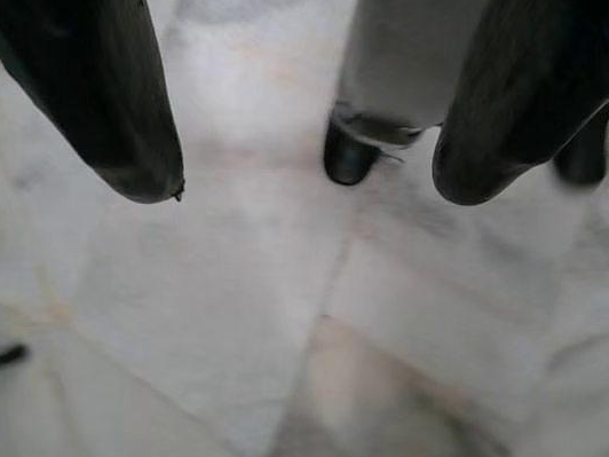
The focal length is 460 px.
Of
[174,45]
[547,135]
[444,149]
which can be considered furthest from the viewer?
[174,45]

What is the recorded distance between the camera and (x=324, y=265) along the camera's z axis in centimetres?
60.0

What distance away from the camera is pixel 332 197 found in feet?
1.96

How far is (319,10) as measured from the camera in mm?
590

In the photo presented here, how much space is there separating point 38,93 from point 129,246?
573 millimetres

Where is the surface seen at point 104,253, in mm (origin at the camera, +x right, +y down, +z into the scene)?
(-264, 33, 607)

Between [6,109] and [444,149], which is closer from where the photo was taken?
[444,149]

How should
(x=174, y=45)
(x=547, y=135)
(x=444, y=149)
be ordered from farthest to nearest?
(x=174, y=45), (x=444, y=149), (x=547, y=135)

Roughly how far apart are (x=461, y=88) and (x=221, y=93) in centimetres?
54.5

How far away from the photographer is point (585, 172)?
589 millimetres

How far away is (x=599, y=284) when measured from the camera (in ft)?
1.95

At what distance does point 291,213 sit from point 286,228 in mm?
20

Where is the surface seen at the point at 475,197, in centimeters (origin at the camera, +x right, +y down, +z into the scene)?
(3.7, -0.7, 10.0)

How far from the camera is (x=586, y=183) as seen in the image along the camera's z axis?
0.59 metres

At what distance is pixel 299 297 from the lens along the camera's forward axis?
1.972 feet

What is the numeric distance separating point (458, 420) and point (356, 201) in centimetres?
31.3

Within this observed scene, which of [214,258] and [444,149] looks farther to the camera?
[214,258]

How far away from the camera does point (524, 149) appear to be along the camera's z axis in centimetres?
7.4

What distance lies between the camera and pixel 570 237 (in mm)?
593

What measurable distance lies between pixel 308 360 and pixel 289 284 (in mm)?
101

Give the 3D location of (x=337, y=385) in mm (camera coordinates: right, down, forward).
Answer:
(42, 203, 601)

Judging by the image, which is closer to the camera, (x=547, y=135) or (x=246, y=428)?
(x=547, y=135)

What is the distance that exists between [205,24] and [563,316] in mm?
590
